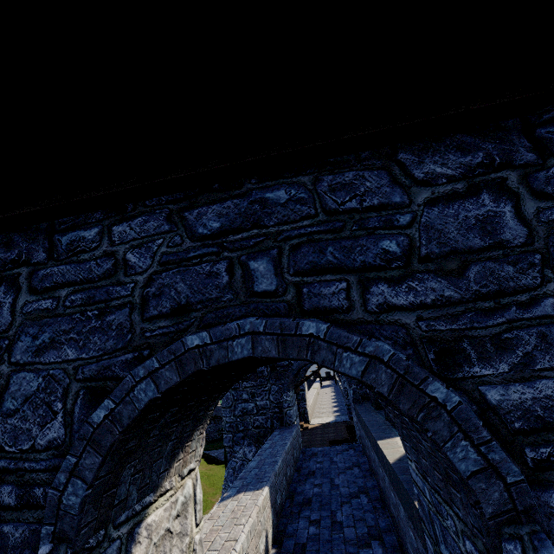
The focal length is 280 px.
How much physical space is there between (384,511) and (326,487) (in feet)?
6.83

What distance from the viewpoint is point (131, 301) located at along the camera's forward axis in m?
2.57

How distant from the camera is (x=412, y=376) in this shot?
1.90 meters

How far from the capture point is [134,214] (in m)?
2.86

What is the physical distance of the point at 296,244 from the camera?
244cm

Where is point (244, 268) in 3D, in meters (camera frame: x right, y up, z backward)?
(-0.29, 0.07, -2.46)

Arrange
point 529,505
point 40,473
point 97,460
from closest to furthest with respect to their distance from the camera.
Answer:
1. point 529,505
2. point 97,460
3. point 40,473

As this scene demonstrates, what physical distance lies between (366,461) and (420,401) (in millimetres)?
10331

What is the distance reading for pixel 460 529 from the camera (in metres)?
2.08

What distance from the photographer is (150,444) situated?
2678 mm

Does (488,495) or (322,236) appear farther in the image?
(322,236)

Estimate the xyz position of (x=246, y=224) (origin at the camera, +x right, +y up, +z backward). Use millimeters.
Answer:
(-287, 490, -2590)

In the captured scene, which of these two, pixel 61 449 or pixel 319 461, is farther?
pixel 319 461

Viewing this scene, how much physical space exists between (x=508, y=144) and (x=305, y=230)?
6.17 feet

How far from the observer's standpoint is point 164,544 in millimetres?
2922

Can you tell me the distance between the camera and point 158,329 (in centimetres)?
244

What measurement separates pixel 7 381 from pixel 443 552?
14.4ft

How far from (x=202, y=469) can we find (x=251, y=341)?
49112 mm

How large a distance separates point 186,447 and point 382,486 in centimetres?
598

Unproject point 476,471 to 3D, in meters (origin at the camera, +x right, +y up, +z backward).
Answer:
(1.22, -1.19, -1.69)

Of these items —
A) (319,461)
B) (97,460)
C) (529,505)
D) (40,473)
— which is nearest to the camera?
(529,505)

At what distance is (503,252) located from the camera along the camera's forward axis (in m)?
2.13

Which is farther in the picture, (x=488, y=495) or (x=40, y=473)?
(x=40, y=473)
